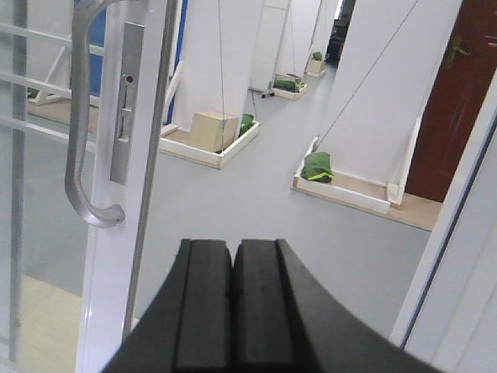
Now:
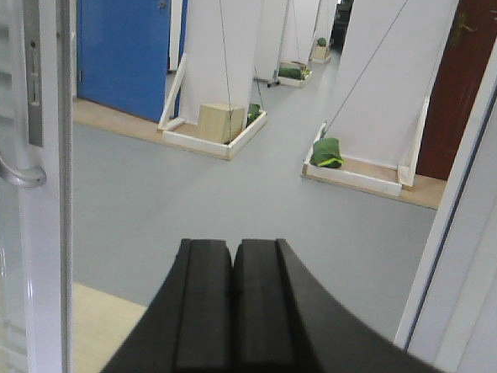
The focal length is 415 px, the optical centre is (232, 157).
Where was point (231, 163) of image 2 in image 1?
[222, 172]
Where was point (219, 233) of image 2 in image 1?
hidden
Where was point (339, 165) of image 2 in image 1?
[329, 180]
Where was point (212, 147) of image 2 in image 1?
[203, 155]
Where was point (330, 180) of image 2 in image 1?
[320, 194]
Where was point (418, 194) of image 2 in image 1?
[406, 213]
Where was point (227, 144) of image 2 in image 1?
[219, 153]
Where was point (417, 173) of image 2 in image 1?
[406, 192]
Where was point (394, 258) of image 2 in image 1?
[380, 277]
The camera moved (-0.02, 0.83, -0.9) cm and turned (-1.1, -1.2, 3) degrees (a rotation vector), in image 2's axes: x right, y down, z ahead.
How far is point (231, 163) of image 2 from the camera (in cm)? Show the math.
Match in image 1: (222, 172)
Lens distortion: small
Corrected for the turn = (222, 172) rotated by (1.1, 1.2, -3) degrees = (231, 164)
Disparity in y = 164 - 163 = 1 px, too small to triangulate
Estimated depth ~ 287.2 cm
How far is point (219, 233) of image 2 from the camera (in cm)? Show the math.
Match in image 1: hidden, so can't triangulate
Estimated depth ~ 203.0 cm
